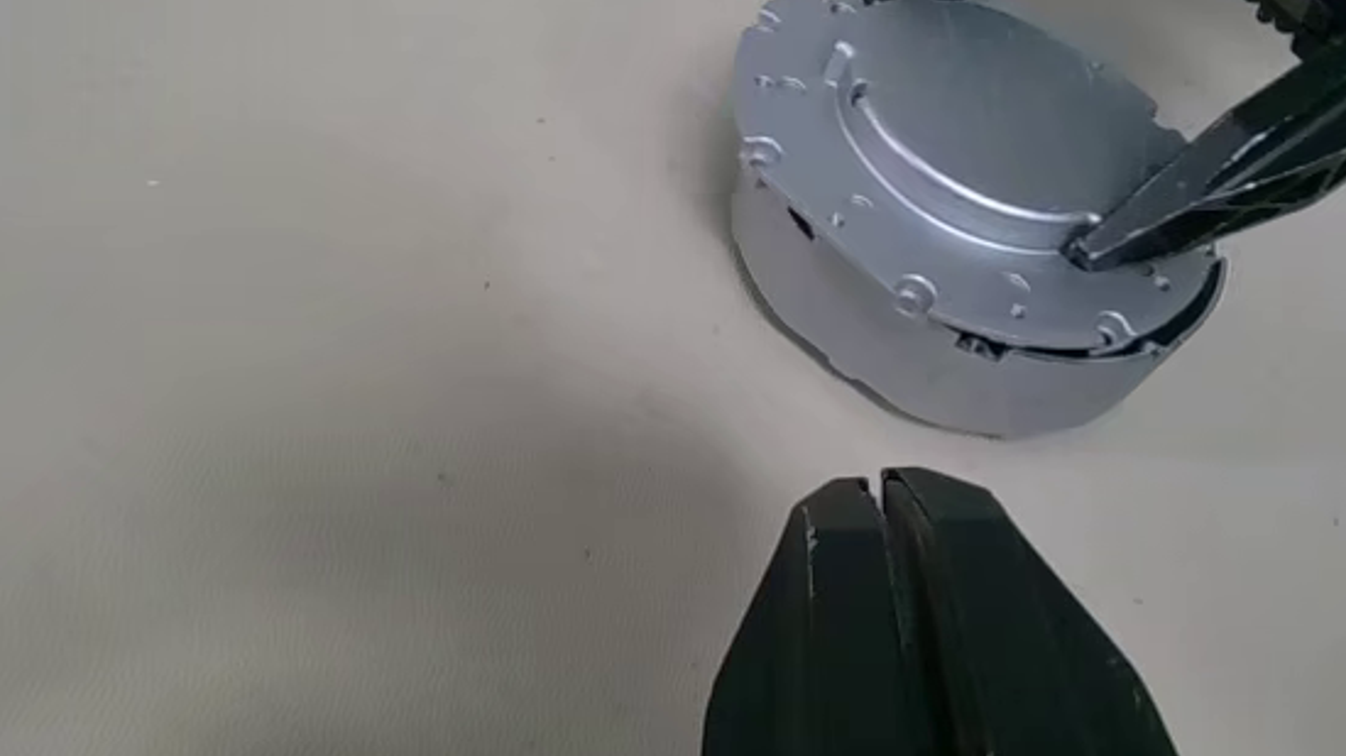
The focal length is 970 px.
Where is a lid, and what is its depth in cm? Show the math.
Position in the image: (970, 145)
Edge pixels: (737, 53), (1206, 287)
Apparent size = √((1206 - 737)² + (287 - 53)²) = 524 px
True size ≈ 9.0 cm
Depth = focal length × true size / apparent size = 970 × 9.0 / 524 = 16.7 cm
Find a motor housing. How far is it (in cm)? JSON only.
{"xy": [901, 329], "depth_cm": 15.5}
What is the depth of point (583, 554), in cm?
14.6
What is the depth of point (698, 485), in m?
0.158
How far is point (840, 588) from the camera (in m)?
0.073
